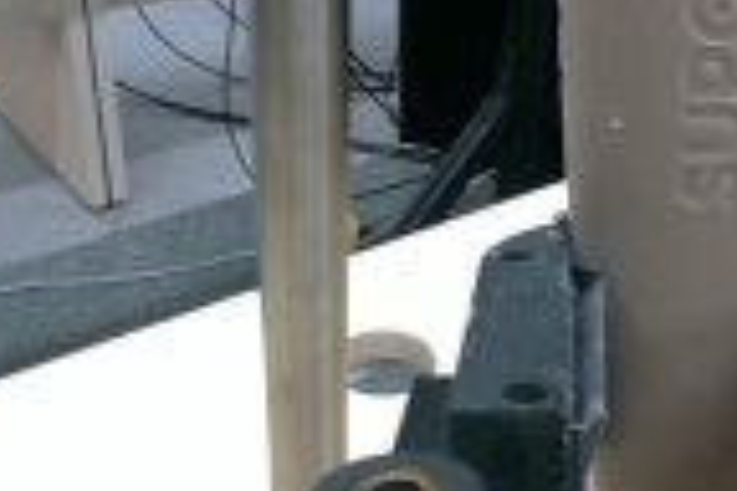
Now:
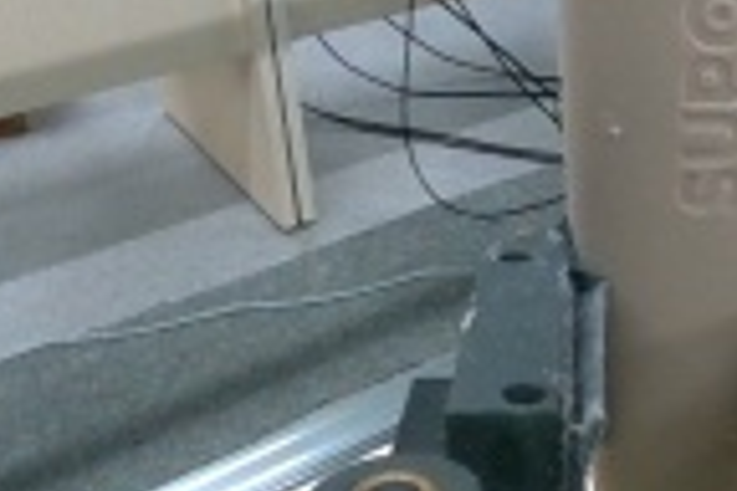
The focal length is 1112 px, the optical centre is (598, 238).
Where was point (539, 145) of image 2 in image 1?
[370, 137]
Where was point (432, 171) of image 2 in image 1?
[254, 157]
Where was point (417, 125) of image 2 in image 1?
[239, 111]
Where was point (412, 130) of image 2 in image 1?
[234, 116]
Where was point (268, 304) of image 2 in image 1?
[69, 282]
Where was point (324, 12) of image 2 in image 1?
out of view
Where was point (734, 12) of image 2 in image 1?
moved
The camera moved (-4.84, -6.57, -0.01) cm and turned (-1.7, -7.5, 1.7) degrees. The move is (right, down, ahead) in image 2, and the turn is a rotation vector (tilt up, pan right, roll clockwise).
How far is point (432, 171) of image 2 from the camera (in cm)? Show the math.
Match in image 1: (254, 157)
Lens distortion: small
Corrected for the turn = (254, 157) rotated by (1.7, 7.5, -1.7) degrees = (405, 135)
Parallax in y = 135 − 171 = -36 px
Pixels from centre = 135 − 238 = -103 px
Depth = (focal length × move down − pixels from centre × move ahead) ÷ parallax = (1112 × (-6.57) − (-103) × (-0.01)) ÷ (-36) = (-7305.84 − 1.03) ÷ (-36) = -7306.87 ÷ (-36) = 203.0 cm
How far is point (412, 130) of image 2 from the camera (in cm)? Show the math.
Match in image 1: (234, 116)
Lens distortion: small
Corrected for the turn = (234, 116) rotated by (1.7, 7.5, -1.7) degrees = (385, 96)
Parallax in y = 96 − 130 = -34 px
Pixels from centre = 96 − 238 = -142 px
Depth = (focal length × move down − pixels from centre × move ahead) ÷ parallax = (1112 × (-6.57) − (-142) × (-0.01)) ÷ (-34) = (-7305.84 − 1.42) ÷ (-34) = -7307.26 ÷ (-34) = 214.9 cm
